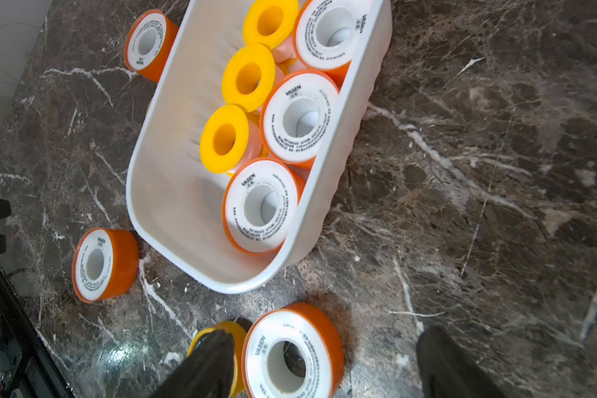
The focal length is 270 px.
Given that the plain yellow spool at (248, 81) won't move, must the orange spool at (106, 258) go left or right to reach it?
right
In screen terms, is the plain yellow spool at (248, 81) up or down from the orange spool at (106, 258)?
up
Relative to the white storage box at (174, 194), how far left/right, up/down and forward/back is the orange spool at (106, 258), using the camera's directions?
88 mm to the left; 63 mm down; 29 mm forward
